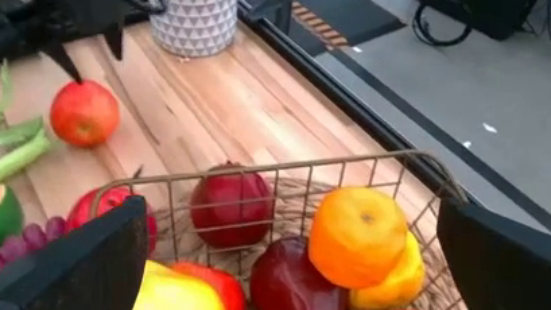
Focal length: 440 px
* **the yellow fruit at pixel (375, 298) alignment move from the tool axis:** Right 8.2 centimeters, down 18.7 centimeters
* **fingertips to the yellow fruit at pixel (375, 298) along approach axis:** 18.7 centimeters
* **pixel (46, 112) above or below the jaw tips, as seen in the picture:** Above
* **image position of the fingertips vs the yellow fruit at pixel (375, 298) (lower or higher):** Higher
